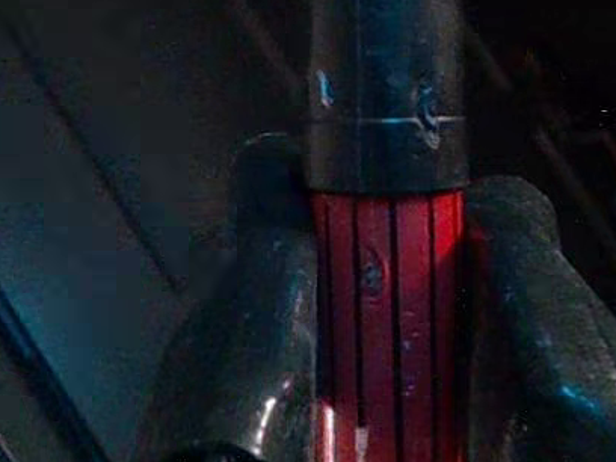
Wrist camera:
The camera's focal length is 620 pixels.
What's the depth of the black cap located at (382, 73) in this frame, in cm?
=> 7.1 centimetres
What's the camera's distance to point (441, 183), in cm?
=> 7.4 centimetres
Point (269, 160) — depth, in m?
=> 0.087 metres
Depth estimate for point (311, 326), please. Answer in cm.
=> 6.9 centimetres
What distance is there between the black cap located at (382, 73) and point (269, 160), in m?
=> 0.023 metres
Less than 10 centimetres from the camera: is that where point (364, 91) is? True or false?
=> True
